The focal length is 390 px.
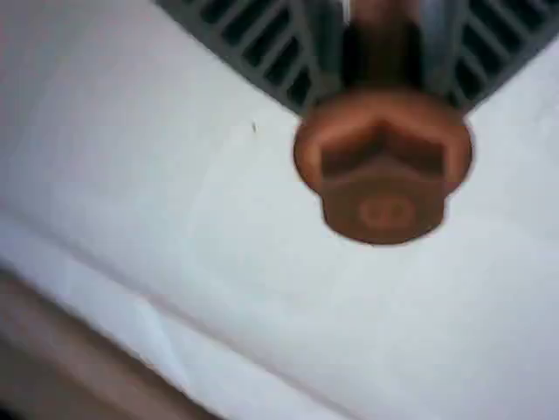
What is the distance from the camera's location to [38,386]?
0.764 feet

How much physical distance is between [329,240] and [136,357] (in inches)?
5.50

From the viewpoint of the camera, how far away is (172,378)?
0.817 feet

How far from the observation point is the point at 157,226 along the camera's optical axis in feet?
0.77

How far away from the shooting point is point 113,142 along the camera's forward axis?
222 millimetres

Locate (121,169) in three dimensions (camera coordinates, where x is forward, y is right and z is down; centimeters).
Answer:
(22.6, -9.0, -2.3)

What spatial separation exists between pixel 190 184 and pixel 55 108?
0.08 meters

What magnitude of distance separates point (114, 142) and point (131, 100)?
0.03 metres

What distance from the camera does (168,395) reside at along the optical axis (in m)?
0.25

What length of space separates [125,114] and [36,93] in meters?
0.05

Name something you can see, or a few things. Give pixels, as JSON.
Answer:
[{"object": "bolt", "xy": [383, 166]}]

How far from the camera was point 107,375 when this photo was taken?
24.0 centimetres

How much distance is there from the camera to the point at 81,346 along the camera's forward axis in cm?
23.5

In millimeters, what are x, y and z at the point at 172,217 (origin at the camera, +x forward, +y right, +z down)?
(235, -63, 4)

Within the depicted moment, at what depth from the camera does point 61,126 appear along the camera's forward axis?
21.6cm
